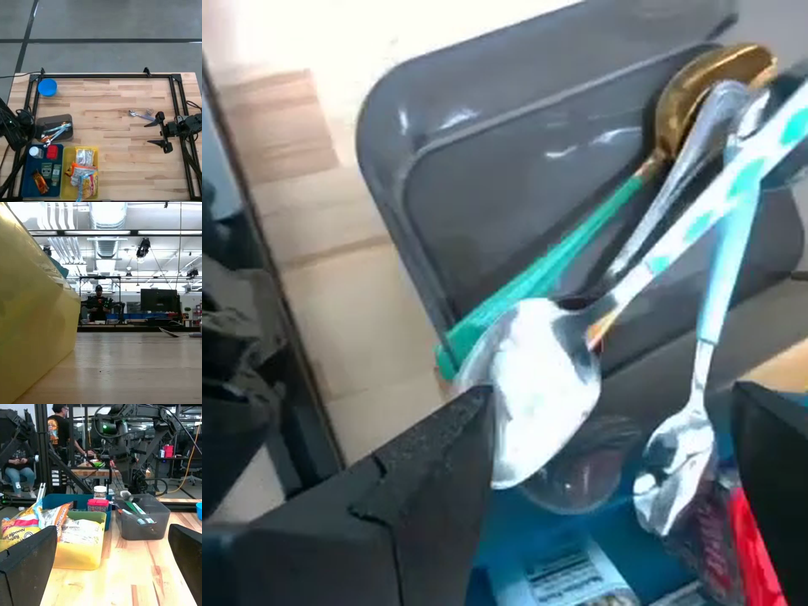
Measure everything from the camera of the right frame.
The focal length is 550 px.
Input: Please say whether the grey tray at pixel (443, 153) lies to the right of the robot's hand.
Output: No
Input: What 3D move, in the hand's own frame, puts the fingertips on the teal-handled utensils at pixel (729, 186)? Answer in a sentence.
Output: Relative to the gripper's fingertips, the teal-handled utensils at pixel (729, 186) is positioned 49 mm to the right, 29 mm up and 106 mm forward.
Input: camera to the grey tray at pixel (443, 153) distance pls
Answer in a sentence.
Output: Relative to the camera, the grey tray at pixel (443, 153) sits at a depth of 228 mm.
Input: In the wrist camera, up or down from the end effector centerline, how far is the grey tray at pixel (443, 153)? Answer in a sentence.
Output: In the gripper's frame, the grey tray at pixel (443, 153) sits relative to its pointing line, up or down, at 39 mm up.
